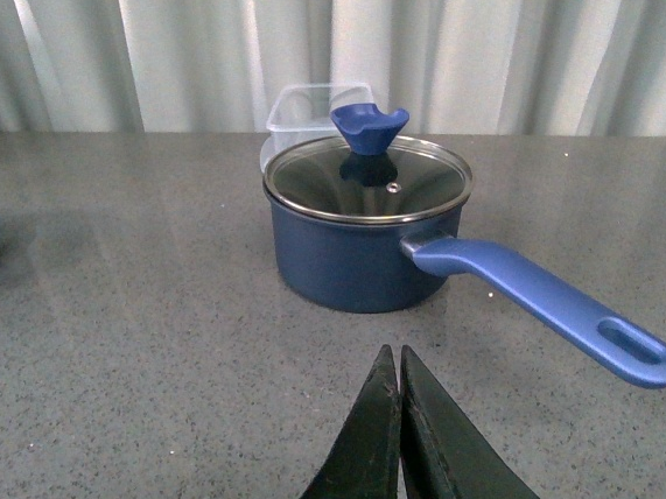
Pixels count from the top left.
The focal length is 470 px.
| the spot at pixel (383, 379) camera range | 0.086 meters |
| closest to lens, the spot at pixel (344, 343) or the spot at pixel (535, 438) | the spot at pixel (535, 438) |
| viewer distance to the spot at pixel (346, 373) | 0.317 meters |
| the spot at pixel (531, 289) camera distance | 0.240 meters |
